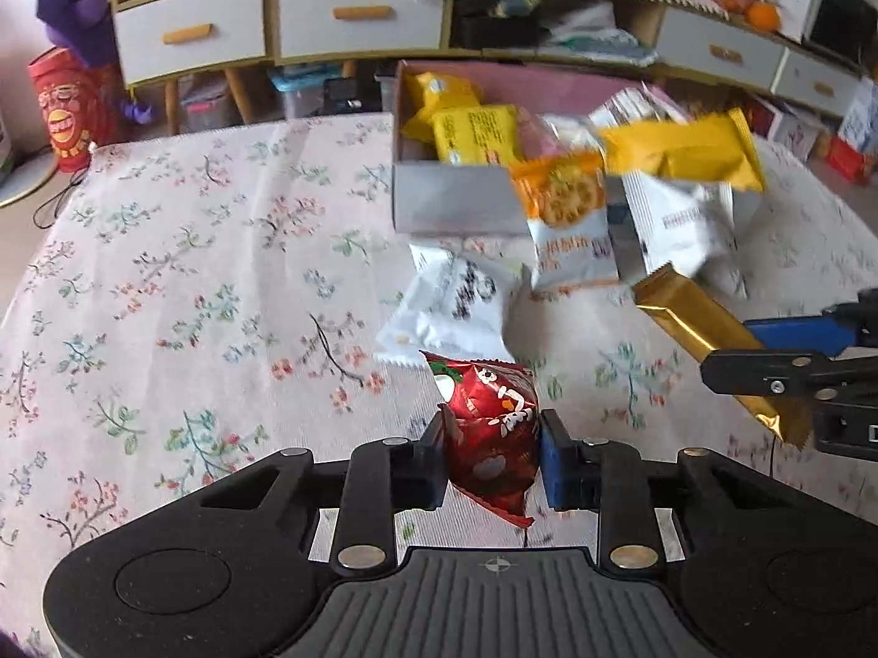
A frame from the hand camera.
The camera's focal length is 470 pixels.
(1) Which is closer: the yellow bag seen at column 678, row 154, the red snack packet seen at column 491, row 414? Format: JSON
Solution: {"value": "red snack packet"}
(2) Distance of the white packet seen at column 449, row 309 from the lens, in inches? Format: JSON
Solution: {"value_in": 8.4}
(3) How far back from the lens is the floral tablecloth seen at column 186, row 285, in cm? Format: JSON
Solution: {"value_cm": 22.2}
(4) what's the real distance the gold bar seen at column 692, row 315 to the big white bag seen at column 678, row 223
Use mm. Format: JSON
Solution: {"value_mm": 68}
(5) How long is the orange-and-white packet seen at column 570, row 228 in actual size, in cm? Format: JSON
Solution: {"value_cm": 7.1}
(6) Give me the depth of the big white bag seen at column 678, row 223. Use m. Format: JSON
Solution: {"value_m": 0.235}
